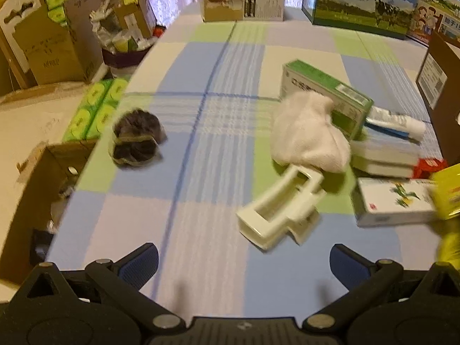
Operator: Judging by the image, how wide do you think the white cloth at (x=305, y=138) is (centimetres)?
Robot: About 7.2cm.
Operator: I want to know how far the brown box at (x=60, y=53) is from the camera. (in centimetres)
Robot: About 77.1cm.
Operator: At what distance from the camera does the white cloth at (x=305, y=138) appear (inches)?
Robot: About 9.2in.
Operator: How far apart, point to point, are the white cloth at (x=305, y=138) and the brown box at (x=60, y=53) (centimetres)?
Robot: About 107.1cm.
